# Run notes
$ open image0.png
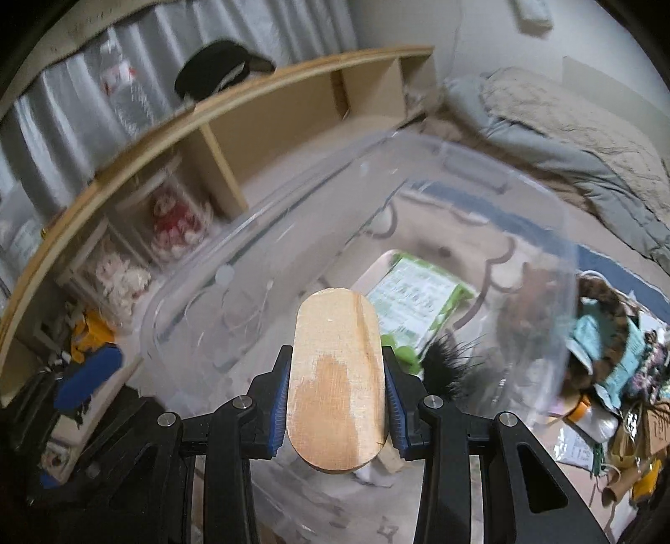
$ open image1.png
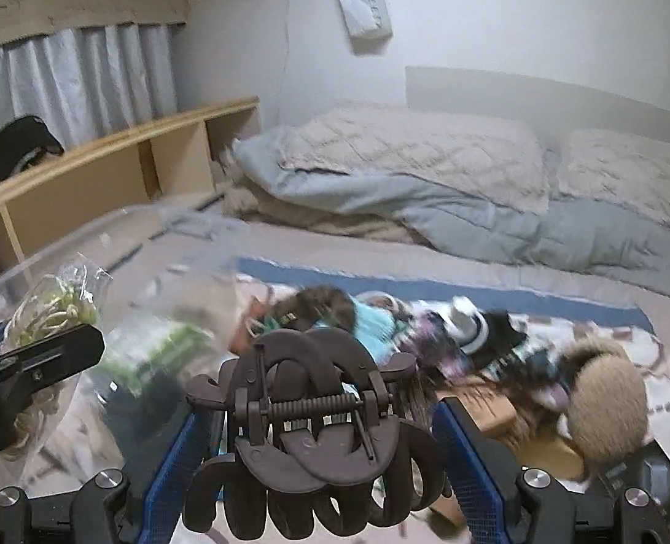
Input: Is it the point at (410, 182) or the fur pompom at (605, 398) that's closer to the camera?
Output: The fur pompom at (605, 398).
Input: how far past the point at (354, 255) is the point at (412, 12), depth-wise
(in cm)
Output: 17.8 cm.
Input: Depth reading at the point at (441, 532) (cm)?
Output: 29.1 cm.
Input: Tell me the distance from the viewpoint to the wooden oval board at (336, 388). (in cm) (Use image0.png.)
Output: 9.2 cm.
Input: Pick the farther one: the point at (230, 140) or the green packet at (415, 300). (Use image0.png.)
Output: The point at (230, 140).
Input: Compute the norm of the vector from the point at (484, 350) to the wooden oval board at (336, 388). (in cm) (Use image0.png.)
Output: 29.9 cm.
